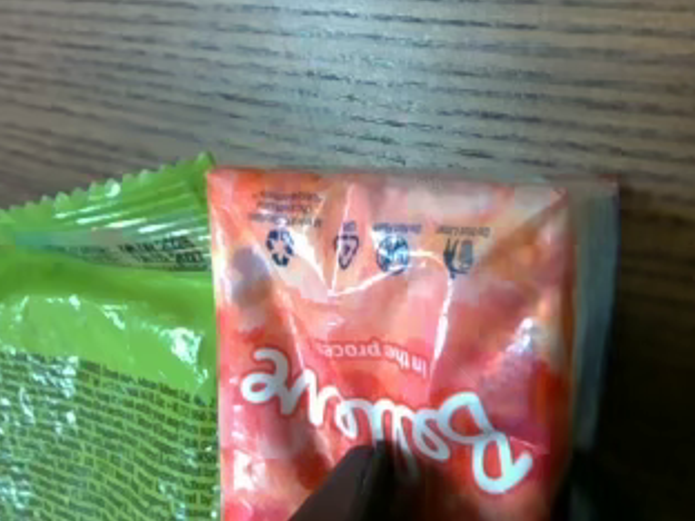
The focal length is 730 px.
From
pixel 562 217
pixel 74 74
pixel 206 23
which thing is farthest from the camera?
pixel 74 74

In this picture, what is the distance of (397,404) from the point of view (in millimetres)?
87

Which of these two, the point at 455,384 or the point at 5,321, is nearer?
the point at 455,384

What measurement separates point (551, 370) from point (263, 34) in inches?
3.18

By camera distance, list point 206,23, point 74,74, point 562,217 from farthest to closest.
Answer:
point 74,74 → point 206,23 → point 562,217

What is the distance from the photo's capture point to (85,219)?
0.379 ft

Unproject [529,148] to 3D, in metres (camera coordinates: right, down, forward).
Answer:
(0.026, -0.016, 0.101)

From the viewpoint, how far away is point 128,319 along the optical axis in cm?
13.2

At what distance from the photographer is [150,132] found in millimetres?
147

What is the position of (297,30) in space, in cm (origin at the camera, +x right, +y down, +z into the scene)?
(-0.8, -3.9, 12.4)

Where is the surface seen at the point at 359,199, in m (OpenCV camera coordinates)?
(0.002, -0.007, 0.086)

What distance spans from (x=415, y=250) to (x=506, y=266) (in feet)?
0.035

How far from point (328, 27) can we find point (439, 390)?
0.217ft

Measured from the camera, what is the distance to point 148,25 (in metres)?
0.144

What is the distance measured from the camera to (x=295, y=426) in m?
0.097

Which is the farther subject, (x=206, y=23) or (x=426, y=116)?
(x=206, y=23)

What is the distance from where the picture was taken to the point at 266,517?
0.099 meters

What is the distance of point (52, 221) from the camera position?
11.8 cm

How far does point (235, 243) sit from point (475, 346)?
0.035 m

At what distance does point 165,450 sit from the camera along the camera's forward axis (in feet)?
0.414

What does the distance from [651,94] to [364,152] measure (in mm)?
47

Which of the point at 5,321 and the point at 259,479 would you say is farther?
the point at 5,321

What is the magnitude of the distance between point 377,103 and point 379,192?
1.39 inches
